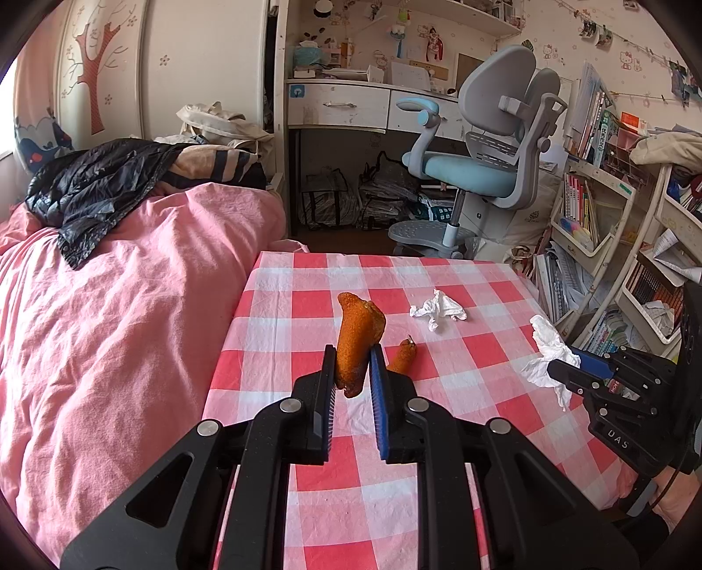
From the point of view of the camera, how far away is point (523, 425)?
23.1 centimetres

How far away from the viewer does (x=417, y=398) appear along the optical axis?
0.081 meters

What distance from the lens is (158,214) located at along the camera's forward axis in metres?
0.415

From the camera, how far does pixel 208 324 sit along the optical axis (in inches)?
11.95

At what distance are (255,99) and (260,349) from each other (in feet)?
3.146

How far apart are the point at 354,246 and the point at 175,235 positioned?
102.9cm

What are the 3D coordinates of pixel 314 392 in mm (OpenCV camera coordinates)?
(-12, 37, 88)

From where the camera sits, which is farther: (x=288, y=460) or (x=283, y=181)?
(x=283, y=181)

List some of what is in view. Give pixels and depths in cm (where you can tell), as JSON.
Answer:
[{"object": "tabletop", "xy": [461, 377], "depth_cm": 28.9}, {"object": "pink bed", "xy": [110, 307]}, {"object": "blue desk chair", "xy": [478, 171], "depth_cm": 64.6}, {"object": "large orange peel", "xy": [358, 338], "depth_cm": 11.2}]

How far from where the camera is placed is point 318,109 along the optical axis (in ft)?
2.941

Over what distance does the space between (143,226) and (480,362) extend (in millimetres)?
604

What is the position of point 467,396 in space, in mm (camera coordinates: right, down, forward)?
(135, 126, 269)

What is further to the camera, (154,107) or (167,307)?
(154,107)

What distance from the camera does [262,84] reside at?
0.771m

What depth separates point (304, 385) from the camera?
0.304ft

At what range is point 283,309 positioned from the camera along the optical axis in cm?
35.7

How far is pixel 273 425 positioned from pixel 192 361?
24.6 cm

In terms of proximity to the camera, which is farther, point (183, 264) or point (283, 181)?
point (283, 181)
